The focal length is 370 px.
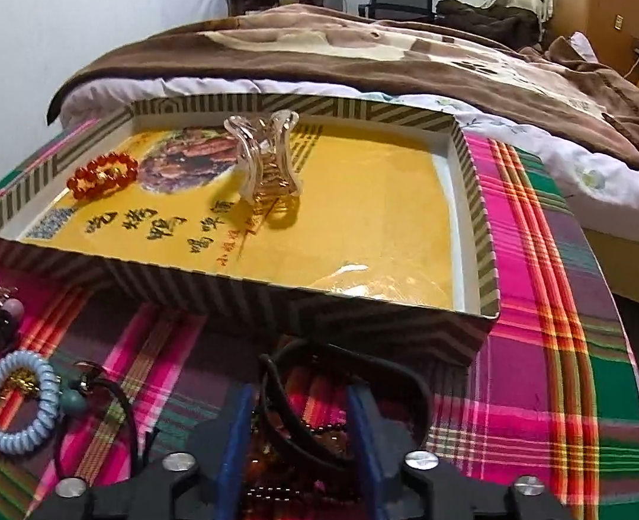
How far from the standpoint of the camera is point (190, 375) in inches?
5.67

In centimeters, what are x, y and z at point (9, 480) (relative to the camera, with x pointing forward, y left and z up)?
(9.3, 13.6, -9.3)

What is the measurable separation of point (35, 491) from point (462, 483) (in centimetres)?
16.0

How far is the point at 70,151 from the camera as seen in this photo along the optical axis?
0.867 ft

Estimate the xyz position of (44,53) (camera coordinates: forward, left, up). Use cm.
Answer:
(99.6, 109.3, 90.1)

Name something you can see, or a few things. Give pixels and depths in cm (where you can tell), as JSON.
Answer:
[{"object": "black band bracelet", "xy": [344, 394]}, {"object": "striped cardboard tray", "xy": [299, 312], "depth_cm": 14.4}]

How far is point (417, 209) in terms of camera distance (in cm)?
23.3

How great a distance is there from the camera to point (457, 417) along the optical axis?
13.1cm

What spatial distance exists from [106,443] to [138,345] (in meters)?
0.05

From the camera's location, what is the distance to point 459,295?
179mm

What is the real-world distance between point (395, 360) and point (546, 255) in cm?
14.0

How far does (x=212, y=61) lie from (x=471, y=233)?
2.470 feet

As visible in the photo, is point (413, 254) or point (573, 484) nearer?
point (573, 484)

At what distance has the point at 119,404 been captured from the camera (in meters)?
0.13

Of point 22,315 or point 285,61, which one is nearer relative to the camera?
point 22,315

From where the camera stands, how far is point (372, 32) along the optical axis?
3.233 feet

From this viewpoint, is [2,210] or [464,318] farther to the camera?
[2,210]

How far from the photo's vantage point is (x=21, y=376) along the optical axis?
5.03 inches
